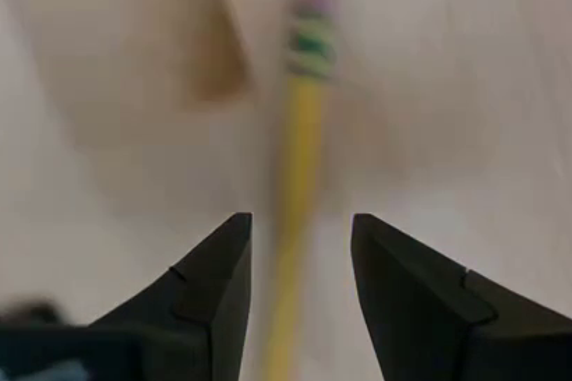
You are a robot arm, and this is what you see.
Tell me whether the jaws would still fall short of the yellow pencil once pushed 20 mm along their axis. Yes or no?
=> No.
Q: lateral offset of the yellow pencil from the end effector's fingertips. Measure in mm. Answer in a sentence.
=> It comes to 2 mm right.
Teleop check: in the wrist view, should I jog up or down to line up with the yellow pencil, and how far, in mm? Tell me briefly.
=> A correction of 40 mm up.
